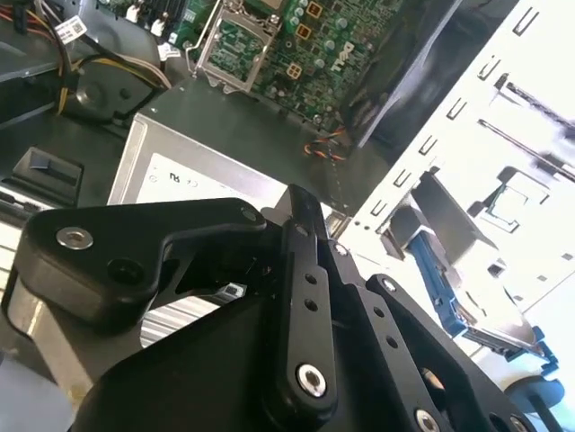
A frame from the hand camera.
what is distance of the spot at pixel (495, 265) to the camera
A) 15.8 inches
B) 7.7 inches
A
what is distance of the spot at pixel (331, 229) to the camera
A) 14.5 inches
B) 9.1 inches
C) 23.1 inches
B
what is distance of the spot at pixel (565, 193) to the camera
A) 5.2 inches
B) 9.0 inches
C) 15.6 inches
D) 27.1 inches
C
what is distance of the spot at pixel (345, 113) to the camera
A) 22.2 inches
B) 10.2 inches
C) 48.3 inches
B
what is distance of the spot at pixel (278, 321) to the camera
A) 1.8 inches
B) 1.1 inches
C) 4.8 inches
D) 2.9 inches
D
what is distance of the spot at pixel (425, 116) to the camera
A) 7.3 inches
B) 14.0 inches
A
